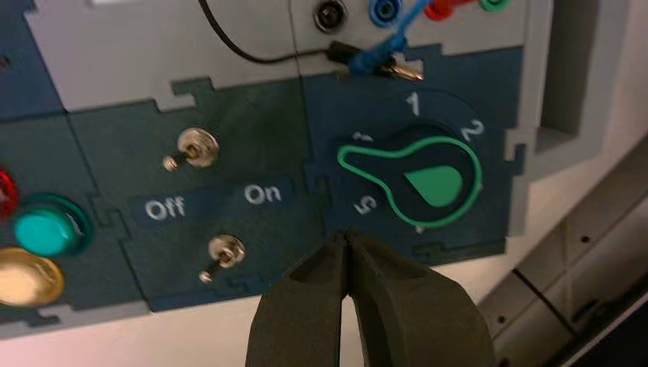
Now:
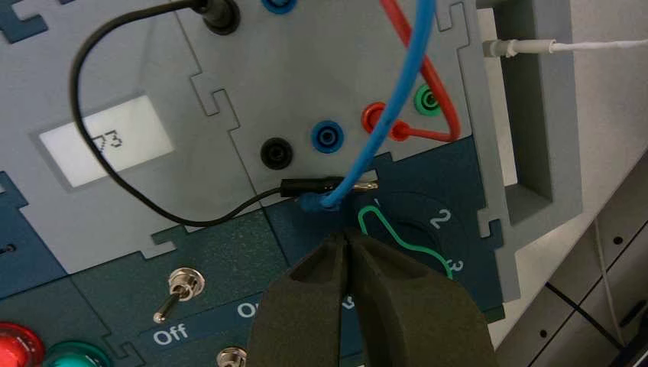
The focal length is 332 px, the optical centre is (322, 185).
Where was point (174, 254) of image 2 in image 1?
[192, 112]
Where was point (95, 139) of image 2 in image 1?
out of view
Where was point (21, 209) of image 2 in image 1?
[27, 16]
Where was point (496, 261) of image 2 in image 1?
[511, 190]
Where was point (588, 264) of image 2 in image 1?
[555, 257]
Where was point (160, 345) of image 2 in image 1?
[152, 218]
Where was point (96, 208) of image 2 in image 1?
[116, 35]
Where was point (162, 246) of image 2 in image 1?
[181, 99]
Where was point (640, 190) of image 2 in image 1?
[615, 194]
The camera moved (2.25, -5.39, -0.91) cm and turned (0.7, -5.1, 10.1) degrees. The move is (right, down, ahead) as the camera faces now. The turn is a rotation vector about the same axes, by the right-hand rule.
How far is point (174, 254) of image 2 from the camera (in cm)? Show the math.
Same point in image 1: (192, 112)
Lens distortion: small
Corrected for the turn = (192, 112) rotated by (-0.7, 5.1, -10.1) degrees = (215, 139)
Parallax in y = 139 - 254 = -115 px
Pixels from centre = 139 - 185 = -46 px
Depth = (focal length * move down - pixels from centre * move ahead) / parallax = (332 * (-5.39) - (-46) * (-0.91)) / (-115) = (-1789.48 - 41.86) / (-115) = -1831.34 / (-115) = 15.9 cm
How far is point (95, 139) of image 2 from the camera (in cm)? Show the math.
Same point in image 1: out of view, so can't triangulate
Depth by eye: about 13.7 cm
